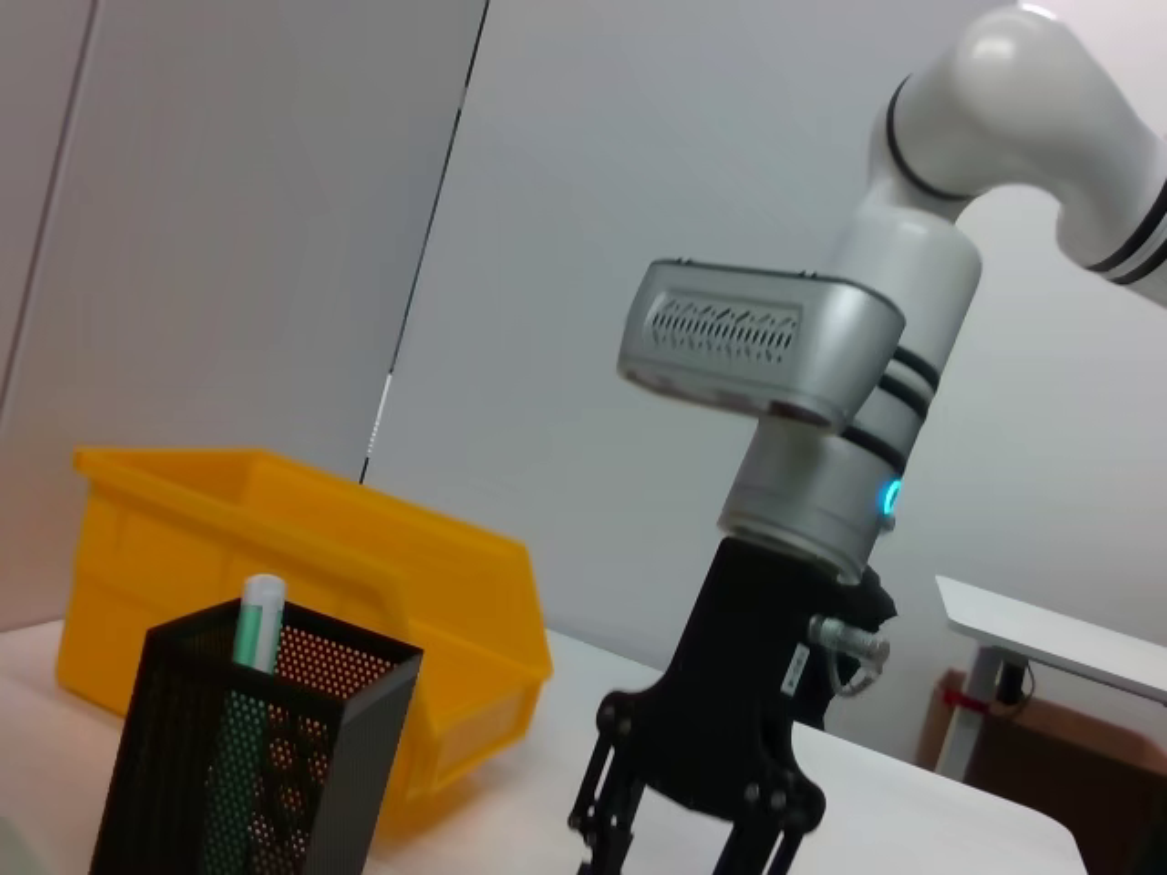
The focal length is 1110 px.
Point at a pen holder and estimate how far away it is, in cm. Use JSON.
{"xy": [248, 770], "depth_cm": 35.2}
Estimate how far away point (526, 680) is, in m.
0.56
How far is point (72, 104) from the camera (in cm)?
54.1
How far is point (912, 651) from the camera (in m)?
2.60
